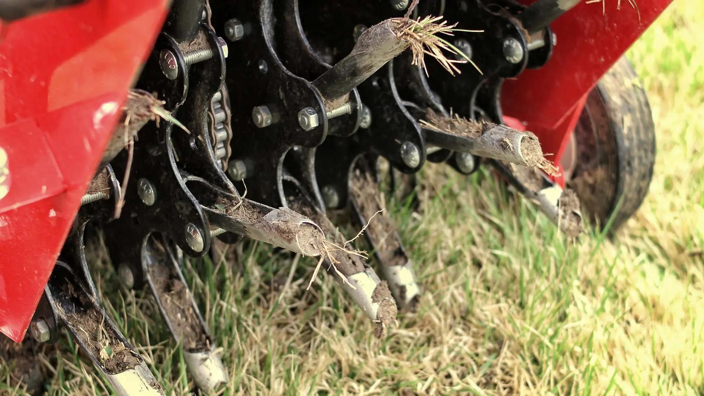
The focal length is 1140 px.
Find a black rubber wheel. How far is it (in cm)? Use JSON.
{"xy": [613, 148], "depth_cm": 106.1}
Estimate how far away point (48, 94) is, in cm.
68.9
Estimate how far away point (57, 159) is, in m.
0.687
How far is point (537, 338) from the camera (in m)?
0.960
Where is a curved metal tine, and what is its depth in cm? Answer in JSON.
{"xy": [348, 265], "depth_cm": 85.4}
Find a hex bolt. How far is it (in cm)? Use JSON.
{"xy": [187, 58], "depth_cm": 76.4}
